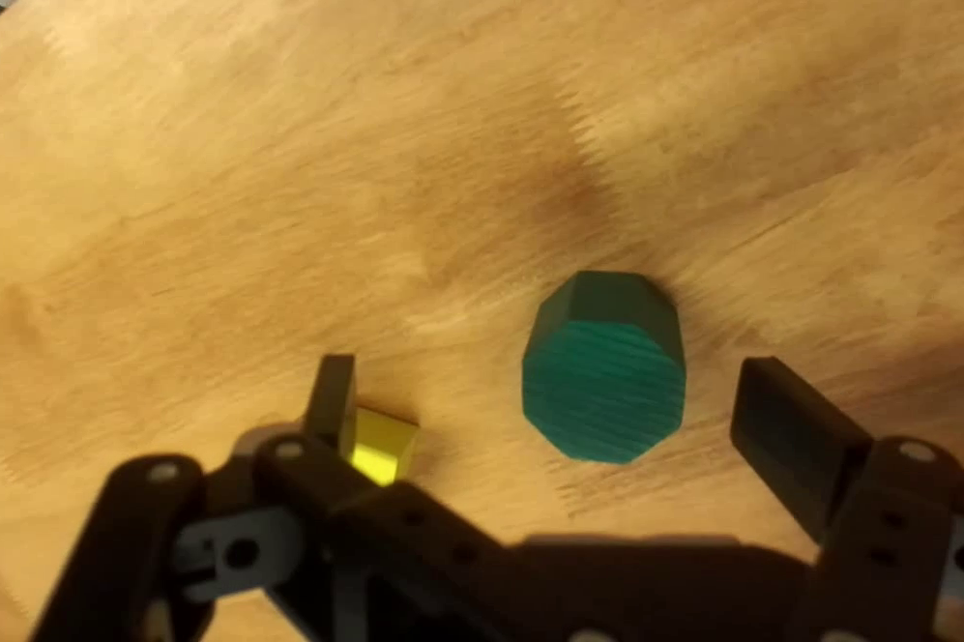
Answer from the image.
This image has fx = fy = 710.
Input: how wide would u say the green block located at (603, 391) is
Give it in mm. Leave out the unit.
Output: 37
